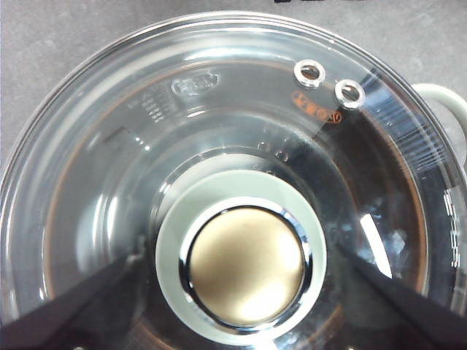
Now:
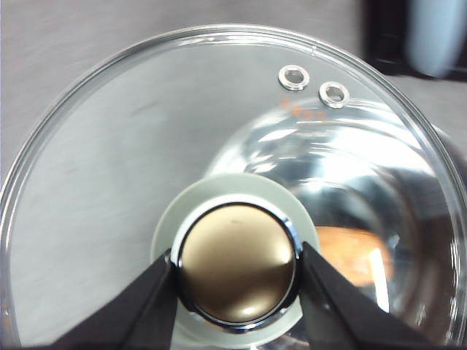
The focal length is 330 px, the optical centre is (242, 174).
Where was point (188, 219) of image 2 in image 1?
moved
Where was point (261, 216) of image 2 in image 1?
moved
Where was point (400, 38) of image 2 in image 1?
out of view
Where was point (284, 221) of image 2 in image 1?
moved
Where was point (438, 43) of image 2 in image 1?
out of view
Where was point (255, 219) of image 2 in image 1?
moved
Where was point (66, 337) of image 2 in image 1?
on the gripper
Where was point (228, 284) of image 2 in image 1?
moved
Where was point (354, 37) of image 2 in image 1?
out of view
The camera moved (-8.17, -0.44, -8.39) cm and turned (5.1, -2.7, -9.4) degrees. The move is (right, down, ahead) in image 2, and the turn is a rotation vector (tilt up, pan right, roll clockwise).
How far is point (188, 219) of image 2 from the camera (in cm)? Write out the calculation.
Match in image 1: it moved, so can't triangulate
Depth by eye ≈ 11.7 cm
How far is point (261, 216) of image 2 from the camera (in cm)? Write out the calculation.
Match in image 1: it moved, so can't triangulate
Depth by eye ≈ 11.6 cm
